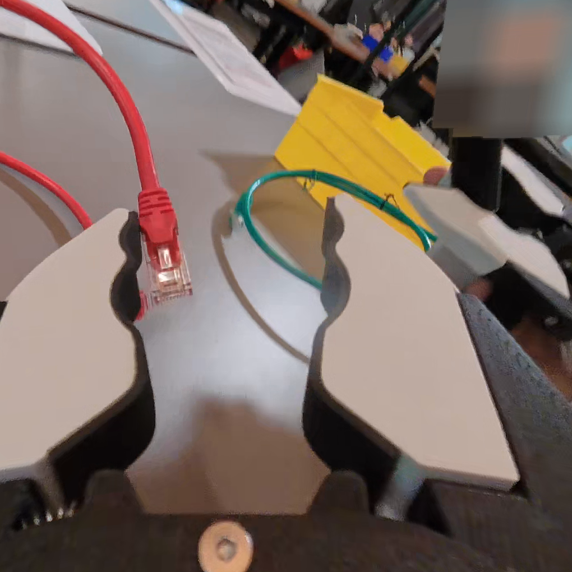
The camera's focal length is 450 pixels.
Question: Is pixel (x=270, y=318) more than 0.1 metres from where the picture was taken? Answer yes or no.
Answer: Yes.

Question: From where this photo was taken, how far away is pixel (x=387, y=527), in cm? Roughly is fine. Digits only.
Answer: 6

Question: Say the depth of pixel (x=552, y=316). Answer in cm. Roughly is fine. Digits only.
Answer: 23

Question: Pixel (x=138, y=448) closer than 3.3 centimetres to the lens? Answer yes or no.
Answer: No.

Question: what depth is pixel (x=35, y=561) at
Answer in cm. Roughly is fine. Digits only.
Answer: 5

